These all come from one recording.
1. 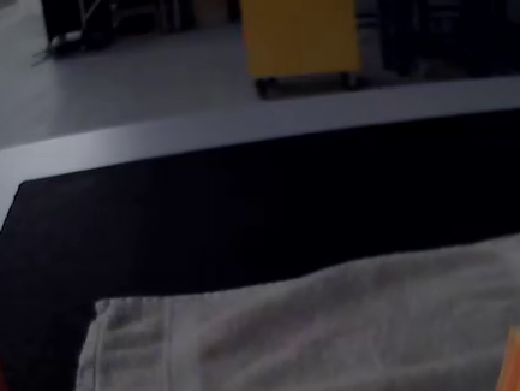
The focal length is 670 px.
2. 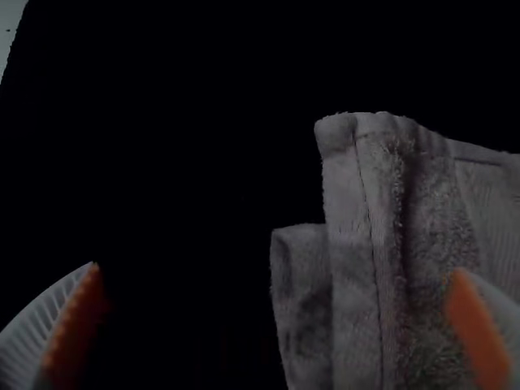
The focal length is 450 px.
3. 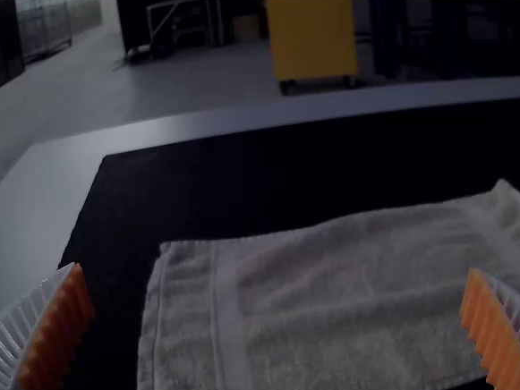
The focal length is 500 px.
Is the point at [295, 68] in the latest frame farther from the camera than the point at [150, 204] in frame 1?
yep
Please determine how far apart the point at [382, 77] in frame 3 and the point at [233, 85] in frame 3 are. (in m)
1.28
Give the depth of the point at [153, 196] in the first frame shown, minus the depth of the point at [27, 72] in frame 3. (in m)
-5.84
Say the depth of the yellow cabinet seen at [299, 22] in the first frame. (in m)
3.76
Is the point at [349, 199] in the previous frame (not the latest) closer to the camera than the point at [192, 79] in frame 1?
yep
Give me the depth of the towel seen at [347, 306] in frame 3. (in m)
0.41
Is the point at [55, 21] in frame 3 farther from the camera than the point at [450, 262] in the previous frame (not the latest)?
yep
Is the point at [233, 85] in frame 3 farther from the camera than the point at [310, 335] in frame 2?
yep
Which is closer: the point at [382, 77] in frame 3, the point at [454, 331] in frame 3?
point at [454, 331] in frame 3
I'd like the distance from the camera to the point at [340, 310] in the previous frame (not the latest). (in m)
0.14
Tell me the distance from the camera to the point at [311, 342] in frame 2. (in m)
0.15
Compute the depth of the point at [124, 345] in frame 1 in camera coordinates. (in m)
0.49
